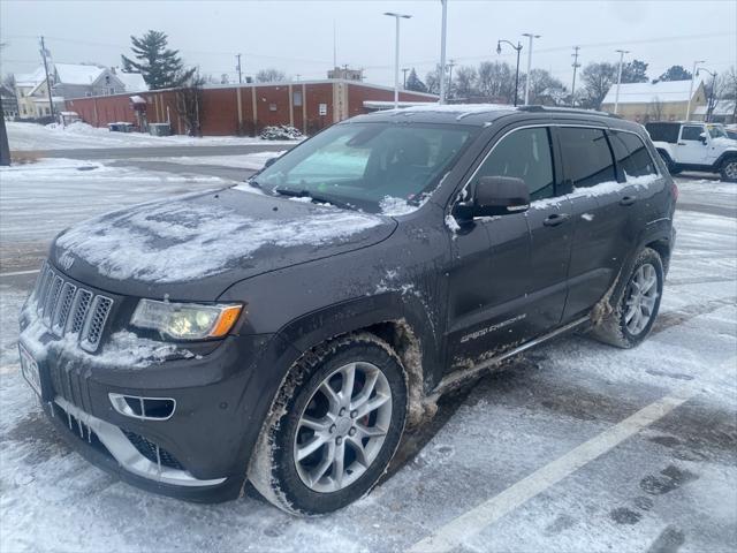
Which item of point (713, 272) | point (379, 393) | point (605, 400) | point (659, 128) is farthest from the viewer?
point (659, 128)

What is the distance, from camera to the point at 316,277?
2461 mm

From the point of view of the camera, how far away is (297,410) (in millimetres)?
2428

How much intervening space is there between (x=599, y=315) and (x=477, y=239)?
1.70 metres

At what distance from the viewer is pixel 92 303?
2432 millimetres

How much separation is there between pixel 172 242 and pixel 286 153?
6.21ft

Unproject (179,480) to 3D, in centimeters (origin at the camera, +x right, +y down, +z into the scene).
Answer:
(-72, 78, 231)

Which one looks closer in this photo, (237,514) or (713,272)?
(237,514)

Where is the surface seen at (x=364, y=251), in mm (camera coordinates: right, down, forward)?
(-18, -109, 2668)

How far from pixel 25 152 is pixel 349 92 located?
2690cm

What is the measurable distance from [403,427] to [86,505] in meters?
1.46

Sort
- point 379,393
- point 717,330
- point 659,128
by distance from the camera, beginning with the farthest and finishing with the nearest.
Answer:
point 659,128
point 717,330
point 379,393

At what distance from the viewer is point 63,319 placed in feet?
8.42

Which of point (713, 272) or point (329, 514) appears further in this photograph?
point (713, 272)

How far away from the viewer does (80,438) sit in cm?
250

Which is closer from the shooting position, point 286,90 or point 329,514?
point 329,514

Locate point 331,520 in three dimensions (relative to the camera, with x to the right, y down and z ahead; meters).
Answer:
(-0.16, 1.07, 2.67)

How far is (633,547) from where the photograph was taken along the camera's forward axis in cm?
255

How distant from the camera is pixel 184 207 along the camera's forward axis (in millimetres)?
3268

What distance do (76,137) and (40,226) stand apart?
4187cm

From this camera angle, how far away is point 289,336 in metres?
2.33

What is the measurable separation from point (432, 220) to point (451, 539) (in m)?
1.45

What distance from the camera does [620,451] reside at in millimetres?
3336
